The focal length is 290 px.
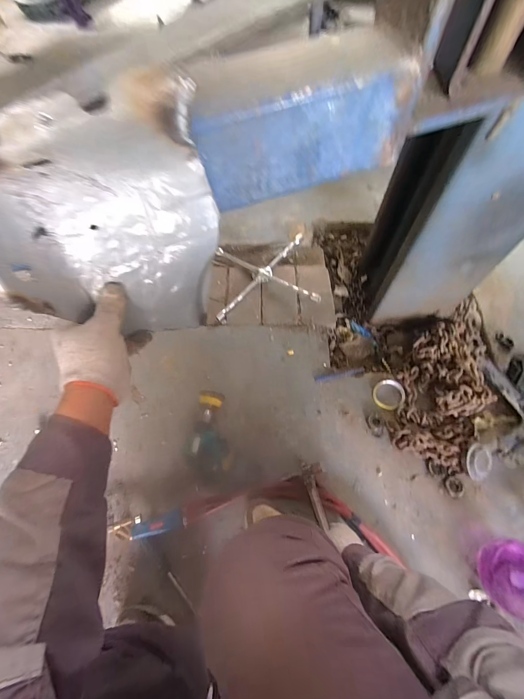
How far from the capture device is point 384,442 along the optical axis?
0.762 metres

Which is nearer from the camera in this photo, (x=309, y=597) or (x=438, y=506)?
(x=309, y=597)

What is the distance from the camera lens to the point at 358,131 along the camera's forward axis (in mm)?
308

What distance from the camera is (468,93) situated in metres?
0.319

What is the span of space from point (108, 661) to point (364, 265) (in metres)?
1.091

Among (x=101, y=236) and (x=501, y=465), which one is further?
(x=501, y=465)

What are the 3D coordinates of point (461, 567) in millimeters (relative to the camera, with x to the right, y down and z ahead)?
(446, 488, 652)

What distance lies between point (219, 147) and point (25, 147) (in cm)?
15.4

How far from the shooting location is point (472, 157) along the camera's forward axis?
46.4 cm

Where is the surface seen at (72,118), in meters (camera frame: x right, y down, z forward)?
(-0.126, -0.154, 0.195)

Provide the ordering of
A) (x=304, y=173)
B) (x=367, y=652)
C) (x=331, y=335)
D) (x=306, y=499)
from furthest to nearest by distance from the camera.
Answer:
1. (x=331, y=335)
2. (x=306, y=499)
3. (x=304, y=173)
4. (x=367, y=652)

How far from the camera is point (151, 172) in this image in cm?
28.0

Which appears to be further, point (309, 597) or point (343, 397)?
point (343, 397)

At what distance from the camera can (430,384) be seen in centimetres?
79.2

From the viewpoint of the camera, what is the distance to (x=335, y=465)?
2.442ft

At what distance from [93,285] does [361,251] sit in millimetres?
1022

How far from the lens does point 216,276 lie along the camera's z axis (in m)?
0.985

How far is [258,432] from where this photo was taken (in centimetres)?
78.9

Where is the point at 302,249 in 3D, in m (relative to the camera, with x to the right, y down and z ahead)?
(0.148, -0.364, 1.060)

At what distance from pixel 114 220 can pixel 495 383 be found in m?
0.972

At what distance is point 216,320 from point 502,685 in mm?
837

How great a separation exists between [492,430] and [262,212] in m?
1.017

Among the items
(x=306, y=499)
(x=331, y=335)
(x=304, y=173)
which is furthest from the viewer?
(x=331, y=335)
